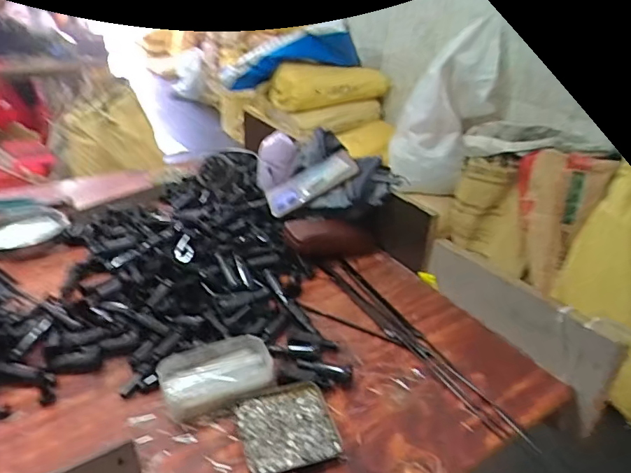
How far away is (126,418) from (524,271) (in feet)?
4.142

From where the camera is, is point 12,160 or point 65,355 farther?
point 12,160

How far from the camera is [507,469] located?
1085 millimetres

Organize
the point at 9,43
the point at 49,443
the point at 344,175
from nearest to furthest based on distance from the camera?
the point at 49,443, the point at 344,175, the point at 9,43

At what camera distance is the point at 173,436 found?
482 millimetres

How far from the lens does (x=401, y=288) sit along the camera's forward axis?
0.693 meters

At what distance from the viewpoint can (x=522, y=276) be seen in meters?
1.457

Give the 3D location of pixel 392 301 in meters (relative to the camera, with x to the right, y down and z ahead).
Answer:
(0.109, 0.092, 0.671)

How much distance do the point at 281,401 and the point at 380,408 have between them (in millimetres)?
108

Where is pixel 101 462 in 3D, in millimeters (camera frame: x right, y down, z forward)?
(-197, 207, 436)

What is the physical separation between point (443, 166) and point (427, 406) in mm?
1325

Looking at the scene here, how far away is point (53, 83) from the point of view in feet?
7.905

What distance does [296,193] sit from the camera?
2.633 feet

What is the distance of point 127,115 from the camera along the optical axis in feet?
6.024

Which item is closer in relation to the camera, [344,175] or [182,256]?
[182,256]

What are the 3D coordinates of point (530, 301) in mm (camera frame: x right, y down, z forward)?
(247, 74, 548)

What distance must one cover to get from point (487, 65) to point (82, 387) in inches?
63.66

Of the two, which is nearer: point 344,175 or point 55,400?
point 55,400

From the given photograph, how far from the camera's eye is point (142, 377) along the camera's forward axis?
52.7cm

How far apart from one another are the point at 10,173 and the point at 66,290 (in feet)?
3.822

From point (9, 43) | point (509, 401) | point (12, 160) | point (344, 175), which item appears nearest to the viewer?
point (509, 401)

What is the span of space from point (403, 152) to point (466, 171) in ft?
0.964

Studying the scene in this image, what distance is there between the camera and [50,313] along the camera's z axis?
0.603 meters
